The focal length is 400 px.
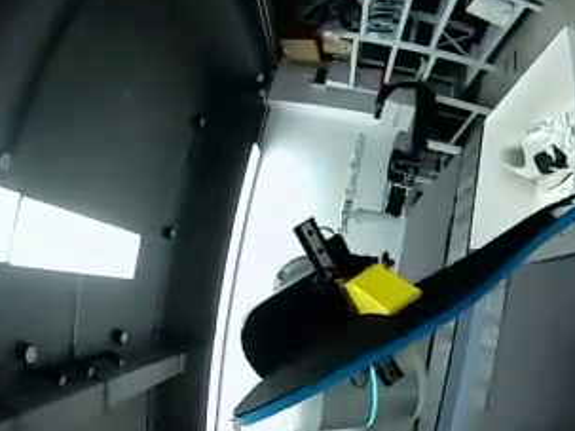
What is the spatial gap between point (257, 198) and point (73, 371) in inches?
119.61

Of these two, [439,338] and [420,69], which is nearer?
[439,338]

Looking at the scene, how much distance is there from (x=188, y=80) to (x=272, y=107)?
125.3 centimetres

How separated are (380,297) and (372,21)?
3.955 meters

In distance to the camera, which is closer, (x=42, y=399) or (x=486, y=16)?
(x=42, y=399)

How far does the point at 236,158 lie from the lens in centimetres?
511.2

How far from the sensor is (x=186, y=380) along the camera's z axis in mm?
4693

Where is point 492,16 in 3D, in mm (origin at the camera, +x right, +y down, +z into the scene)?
(1619, -1860, 2865)

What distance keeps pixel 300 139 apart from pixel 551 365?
15.675 ft

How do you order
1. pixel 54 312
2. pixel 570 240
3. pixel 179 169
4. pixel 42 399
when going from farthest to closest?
1. pixel 179 169
2. pixel 54 312
3. pixel 42 399
4. pixel 570 240

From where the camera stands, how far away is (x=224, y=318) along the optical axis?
4.816m

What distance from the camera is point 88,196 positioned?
3237mm

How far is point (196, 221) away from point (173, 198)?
16.54 inches

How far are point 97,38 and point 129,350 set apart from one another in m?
3.188

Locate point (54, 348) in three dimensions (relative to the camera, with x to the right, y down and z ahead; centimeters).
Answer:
(-201.7, 94.3, 281.0)

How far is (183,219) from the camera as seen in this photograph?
5.045 meters

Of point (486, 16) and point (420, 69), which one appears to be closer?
point (486, 16)

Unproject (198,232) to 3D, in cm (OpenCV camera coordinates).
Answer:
(-113.4, 18.1, 499.8)

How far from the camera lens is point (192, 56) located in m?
4.495

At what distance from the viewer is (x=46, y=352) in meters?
2.701

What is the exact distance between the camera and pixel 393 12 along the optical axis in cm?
332.4

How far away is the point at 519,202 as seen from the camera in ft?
2.390

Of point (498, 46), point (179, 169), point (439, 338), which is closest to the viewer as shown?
point (439, 338)
